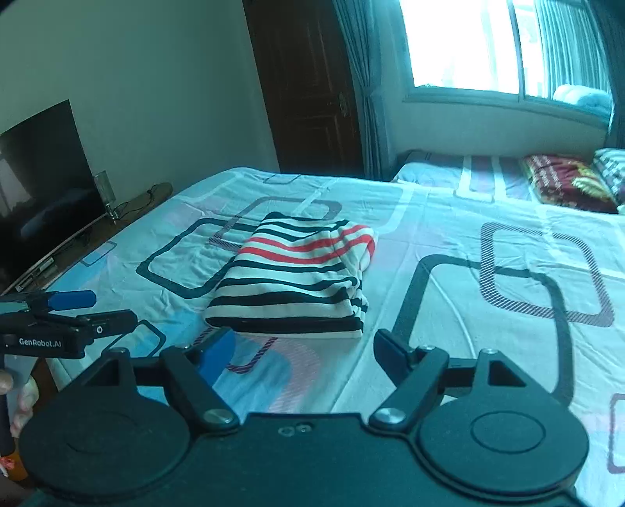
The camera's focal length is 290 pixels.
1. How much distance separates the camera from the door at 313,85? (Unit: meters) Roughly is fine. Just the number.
2.1
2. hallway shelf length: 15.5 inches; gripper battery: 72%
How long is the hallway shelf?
15.5 inches
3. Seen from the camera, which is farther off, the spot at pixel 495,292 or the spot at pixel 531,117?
spot at pixel 531,117
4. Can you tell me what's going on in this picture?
A black gripper is held open over a bed with a patterned sheet, where a folded striped garment lies, with a TV, a dark door and a bright curtained window around the room.
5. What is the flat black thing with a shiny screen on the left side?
It's a television.
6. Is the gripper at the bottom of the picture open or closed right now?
It's open.
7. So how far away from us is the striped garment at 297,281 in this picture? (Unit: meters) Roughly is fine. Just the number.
0.4
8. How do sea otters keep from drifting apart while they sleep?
They often wrap themselves in kelp, and some hold paws with each other.
